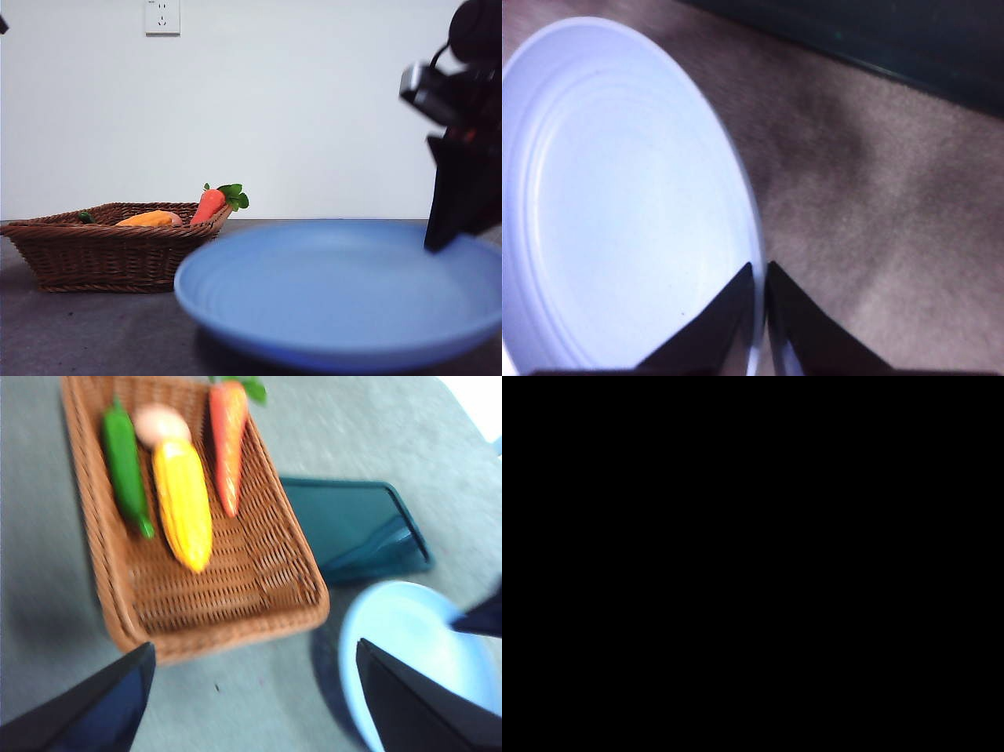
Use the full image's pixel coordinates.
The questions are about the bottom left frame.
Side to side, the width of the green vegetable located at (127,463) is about 28 millimeters.
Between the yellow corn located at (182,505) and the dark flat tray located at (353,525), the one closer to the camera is the yellow corn.
